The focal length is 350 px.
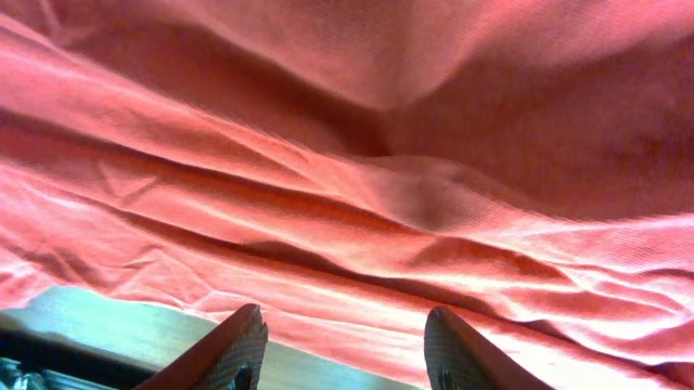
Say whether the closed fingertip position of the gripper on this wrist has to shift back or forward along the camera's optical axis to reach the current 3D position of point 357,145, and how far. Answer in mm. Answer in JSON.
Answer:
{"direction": "forward", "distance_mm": 25}

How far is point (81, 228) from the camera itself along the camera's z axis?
7.39 inches

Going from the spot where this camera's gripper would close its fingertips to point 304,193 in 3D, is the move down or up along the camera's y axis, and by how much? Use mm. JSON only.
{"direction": "up", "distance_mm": 35}

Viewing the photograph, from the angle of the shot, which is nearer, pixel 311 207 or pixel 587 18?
pixel 587 18

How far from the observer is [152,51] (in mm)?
115

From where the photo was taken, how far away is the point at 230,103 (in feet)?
0.386

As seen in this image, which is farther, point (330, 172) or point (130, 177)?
point (130, 177)

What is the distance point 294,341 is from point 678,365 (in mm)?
201

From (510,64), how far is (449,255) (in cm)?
8.0

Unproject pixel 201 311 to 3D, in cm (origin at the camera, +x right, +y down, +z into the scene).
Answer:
(-8.8, 7.3, 21.6)

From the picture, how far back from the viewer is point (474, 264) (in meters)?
0.147

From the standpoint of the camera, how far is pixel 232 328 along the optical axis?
0.076 m

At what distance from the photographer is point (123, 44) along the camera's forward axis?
11.6 centimetres

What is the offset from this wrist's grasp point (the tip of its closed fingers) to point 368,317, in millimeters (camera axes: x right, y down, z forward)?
(14, 33, 98)

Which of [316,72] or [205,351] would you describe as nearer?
[205,351]

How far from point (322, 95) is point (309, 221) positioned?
5.5 cm

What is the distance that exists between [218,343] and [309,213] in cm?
8.1

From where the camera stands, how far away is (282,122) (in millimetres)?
118

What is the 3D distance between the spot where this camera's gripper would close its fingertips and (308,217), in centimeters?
5.9

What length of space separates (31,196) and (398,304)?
198 millimetres

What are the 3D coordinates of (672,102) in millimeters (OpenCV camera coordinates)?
(87, -24, 93)

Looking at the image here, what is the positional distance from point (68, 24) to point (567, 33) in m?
0.152

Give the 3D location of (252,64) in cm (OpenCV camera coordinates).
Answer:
(-2.9, -4.2, 11.3)

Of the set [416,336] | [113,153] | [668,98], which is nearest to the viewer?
[668,98]

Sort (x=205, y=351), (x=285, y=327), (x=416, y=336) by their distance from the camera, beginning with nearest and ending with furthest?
(x=205, y=351)
(x=416, y=336)
(x=285, y=327)

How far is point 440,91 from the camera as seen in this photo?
0.107 metres

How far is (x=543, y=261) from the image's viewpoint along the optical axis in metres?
0.138
